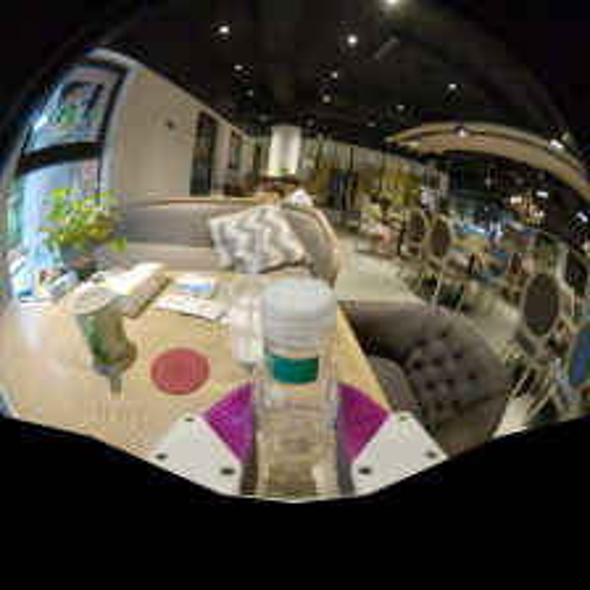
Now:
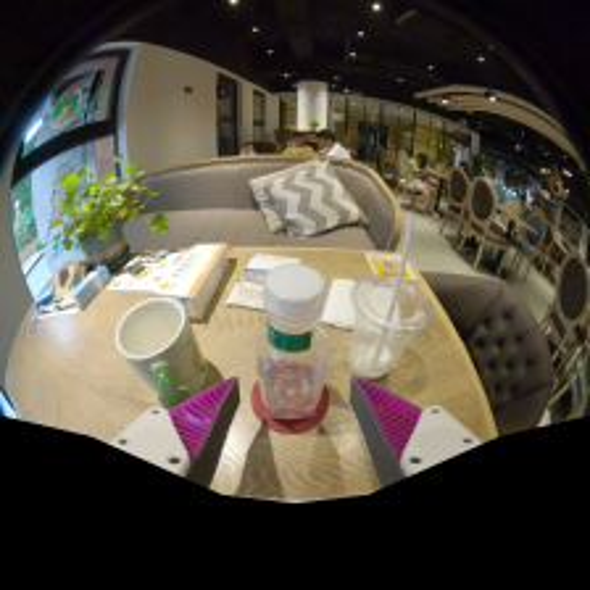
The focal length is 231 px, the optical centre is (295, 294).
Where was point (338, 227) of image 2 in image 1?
[282, 266]
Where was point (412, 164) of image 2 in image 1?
[375, 209]
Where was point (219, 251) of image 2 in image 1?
[156, 268]
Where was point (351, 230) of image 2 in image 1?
[295, 269]
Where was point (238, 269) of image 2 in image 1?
[171, 285]
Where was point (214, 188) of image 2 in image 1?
[177, 225]
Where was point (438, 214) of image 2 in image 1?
[399, 258]
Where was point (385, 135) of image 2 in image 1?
[356, 183]
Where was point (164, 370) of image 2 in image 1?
[93, 323]
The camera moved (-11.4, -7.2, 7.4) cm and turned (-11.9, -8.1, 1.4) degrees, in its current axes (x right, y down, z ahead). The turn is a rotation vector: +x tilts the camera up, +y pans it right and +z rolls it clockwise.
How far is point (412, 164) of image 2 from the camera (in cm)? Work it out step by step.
Same point in image 1: (375, 209)
Lens distortion: too large to triangulate
Depth ≈ 284.3 cm
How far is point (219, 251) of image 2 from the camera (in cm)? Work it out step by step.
Same point in image 1: (156, 268)
Lens distortion: too large to triangulate
Depth ≈ 40.1 cm
